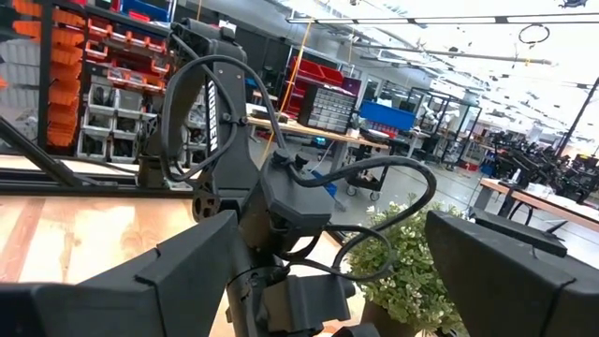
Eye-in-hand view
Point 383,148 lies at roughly 10.9 ft from the camera.
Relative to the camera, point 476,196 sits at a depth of 7.6 ft.
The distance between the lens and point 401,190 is 13.0 ft.
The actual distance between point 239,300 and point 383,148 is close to 10.7 ft.
